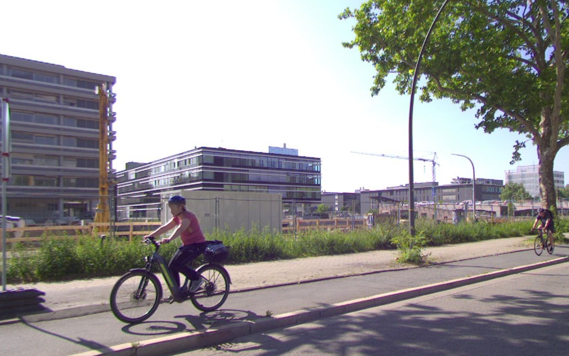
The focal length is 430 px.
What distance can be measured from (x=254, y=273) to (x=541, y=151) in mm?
17883

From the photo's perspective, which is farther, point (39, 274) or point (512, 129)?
point (512, 129)

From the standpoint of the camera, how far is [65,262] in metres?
10.1

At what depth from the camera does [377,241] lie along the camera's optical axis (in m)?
16.7

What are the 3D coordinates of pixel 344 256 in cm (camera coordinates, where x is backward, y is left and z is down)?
(-1418, -204, 251)

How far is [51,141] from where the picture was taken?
268 ft

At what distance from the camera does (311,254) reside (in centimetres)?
1439

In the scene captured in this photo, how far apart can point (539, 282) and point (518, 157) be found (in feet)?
49.2

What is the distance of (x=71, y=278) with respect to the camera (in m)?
9.81

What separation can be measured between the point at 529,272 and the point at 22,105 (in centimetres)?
8739

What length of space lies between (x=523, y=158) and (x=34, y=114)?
8193 cm

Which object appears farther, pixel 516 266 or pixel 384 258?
pixel 384 258

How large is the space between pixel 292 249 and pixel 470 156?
1530 centimetres

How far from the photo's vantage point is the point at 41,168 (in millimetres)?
78833

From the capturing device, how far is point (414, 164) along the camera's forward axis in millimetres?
13319

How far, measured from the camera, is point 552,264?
12831 millimetres

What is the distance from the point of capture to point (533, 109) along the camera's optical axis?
19.7 meters

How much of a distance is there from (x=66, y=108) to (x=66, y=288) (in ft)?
272

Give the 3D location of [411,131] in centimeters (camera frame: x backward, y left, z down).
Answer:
(-1341, -401, -140)

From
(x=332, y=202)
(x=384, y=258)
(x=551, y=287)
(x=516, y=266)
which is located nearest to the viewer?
(x=551, y=287)

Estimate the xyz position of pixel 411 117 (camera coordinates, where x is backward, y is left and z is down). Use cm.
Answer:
(-1342, -400, -180)

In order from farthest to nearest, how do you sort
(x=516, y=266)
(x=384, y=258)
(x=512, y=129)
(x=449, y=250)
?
(x=512, y=129), (x=449, y=250), (x=384, y=258), (x=516, y=266)
